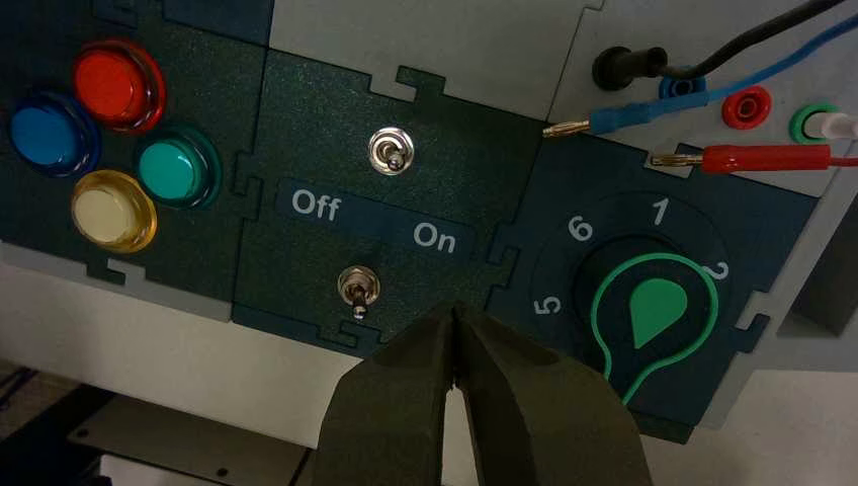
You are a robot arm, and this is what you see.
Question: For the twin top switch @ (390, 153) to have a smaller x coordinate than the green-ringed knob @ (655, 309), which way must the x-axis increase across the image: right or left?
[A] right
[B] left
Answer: A

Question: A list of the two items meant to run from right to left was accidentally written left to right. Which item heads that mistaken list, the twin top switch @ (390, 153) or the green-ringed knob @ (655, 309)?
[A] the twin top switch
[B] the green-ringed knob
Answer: A

